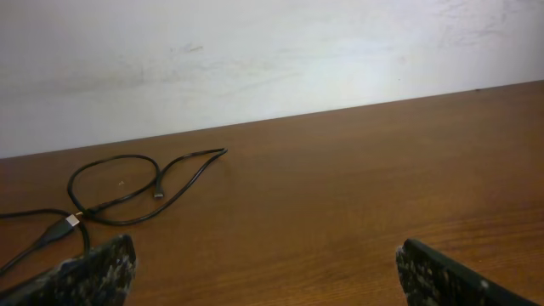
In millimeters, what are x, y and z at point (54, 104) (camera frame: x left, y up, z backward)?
(437, 99, -548)

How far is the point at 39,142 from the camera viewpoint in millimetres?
579

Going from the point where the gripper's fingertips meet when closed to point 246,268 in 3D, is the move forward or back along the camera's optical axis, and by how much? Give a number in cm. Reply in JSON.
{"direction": "forward", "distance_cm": 19.7}

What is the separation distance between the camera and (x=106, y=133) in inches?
23.31

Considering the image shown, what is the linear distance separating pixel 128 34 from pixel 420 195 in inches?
22.10

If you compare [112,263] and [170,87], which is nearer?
[112,263]

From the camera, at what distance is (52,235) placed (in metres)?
0.355

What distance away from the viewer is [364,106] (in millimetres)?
649

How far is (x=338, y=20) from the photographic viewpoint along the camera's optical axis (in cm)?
55.7

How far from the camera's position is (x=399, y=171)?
1.366 feet

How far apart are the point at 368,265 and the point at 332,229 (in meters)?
0.059

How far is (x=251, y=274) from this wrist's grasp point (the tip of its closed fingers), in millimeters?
212

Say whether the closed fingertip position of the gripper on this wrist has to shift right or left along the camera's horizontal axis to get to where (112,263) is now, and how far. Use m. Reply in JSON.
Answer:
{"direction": "left", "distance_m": 0.046}

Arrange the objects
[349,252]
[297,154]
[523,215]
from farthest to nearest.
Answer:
[297,154], [523,215], [349,252]

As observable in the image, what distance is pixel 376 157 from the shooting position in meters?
0.455

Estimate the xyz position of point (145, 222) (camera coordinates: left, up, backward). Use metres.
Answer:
(0.170, -0.092, -0.367)

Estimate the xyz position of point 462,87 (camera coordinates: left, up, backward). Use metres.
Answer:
(-0.469, 0.162, -0.674)

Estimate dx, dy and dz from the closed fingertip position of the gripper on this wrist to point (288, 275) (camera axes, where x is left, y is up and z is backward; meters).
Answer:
(-0.017, -0.091, -0.185)

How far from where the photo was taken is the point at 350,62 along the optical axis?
60.2 cm

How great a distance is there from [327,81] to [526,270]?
0.461 m

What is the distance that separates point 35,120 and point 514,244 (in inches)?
31.60

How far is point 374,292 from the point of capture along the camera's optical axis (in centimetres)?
25.6

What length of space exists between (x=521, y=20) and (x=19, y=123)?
110.1 cm

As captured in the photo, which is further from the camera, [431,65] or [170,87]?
[431,65]

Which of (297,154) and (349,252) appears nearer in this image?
(349,252)

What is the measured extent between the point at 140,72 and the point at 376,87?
1.684 feet

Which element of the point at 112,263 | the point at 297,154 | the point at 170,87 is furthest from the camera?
the point at 170,87
